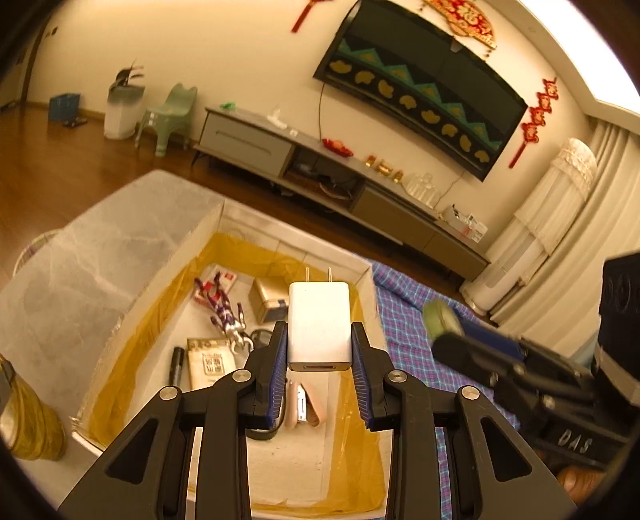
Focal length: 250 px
<question>In this image, which is closer: pixel (382,171) or pixel (270,292)? Tell me briefly.</question>
<answer>Pixel (270,292) is the nearer one.</answer>
<question>Checking: how far is pixel (318,233) from my camera right now? Tell me briefly.</question>
<answer>I'd estimate 5.2 feet.</answer>
<question>The white charger — depth? Tell me briefly.</question>
<answer>The white charger sits about 0.4 feet away.</answer>
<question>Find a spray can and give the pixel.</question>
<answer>This image doesn't seem to have a spray can in it.</answer>
<question>Where in the image can you see any box?</question>
<answer>(169,275)</answer>
